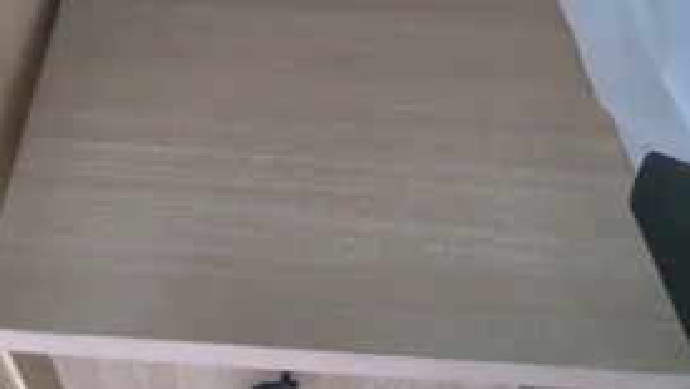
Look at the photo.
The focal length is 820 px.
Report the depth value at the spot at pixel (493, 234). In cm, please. 48.0
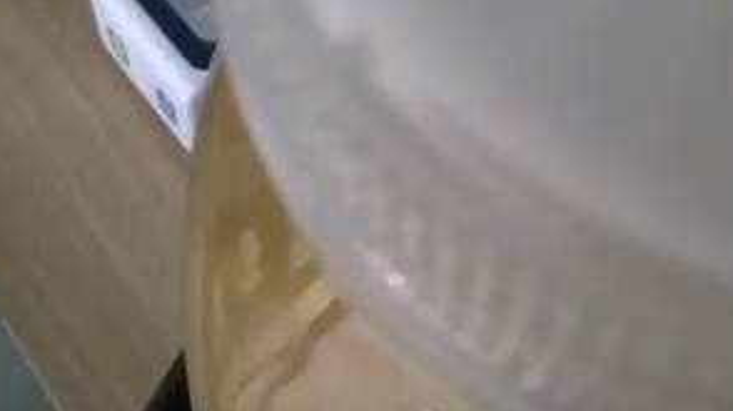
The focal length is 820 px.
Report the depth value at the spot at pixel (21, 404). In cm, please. 105.9
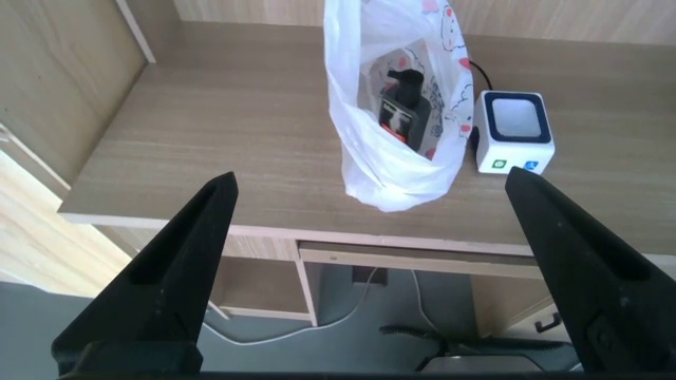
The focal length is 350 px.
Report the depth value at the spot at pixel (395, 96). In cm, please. 43.8
